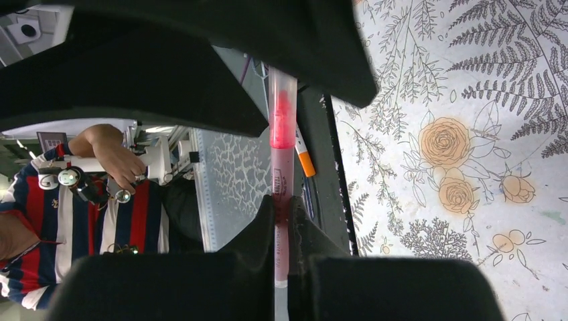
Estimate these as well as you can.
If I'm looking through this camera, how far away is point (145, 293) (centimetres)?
3.2 cm.

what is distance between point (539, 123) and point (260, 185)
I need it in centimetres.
36.6 cm or so.

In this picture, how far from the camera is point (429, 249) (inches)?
Depth: 9.5 in.

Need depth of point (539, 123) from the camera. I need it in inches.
Point (539, 123) sits about 6.9 in away.

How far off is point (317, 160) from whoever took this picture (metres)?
I'd estimate 0.355 m.

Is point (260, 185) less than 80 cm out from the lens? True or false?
true

